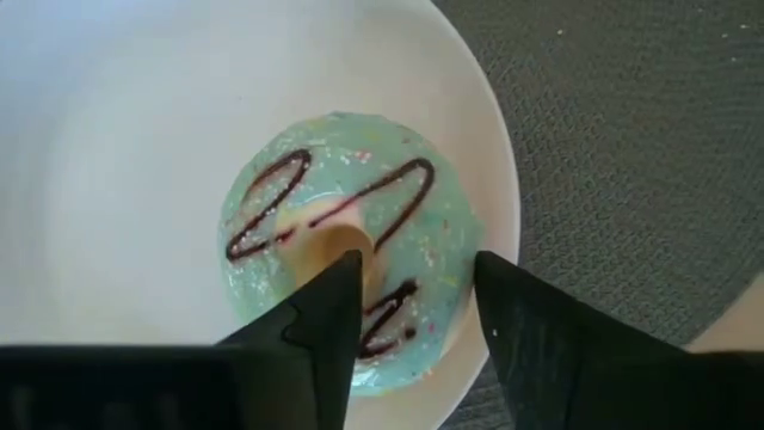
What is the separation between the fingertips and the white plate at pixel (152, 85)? 121 millimeters
